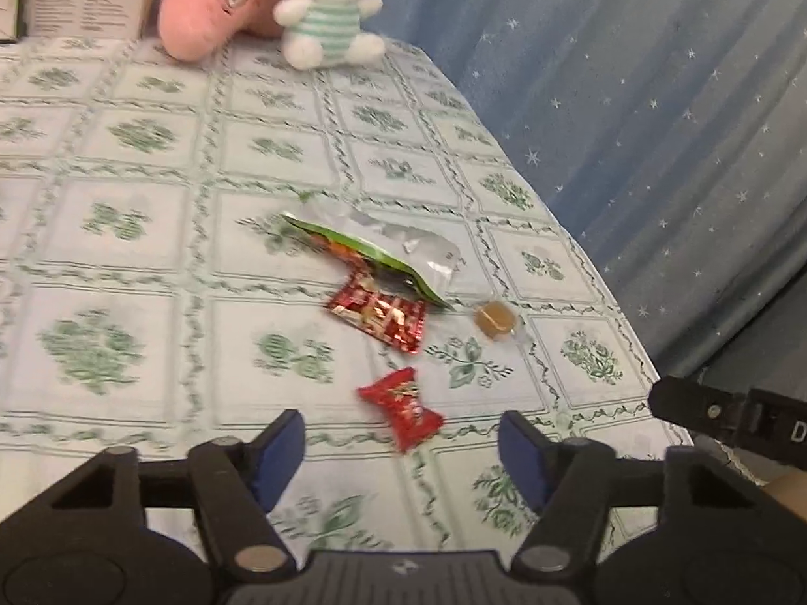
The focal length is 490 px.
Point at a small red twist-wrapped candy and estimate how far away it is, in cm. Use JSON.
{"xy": [403, 416], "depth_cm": 21.8}
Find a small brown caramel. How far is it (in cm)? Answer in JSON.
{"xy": [494, 317], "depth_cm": 29.4}
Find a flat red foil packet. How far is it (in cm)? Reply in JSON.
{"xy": [381, 312], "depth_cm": 25.9}
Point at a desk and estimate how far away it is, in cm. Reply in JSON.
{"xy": [91, 254], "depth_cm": 22.0}
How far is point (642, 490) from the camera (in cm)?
8.1
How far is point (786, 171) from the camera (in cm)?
75.7
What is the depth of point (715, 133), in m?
0.80
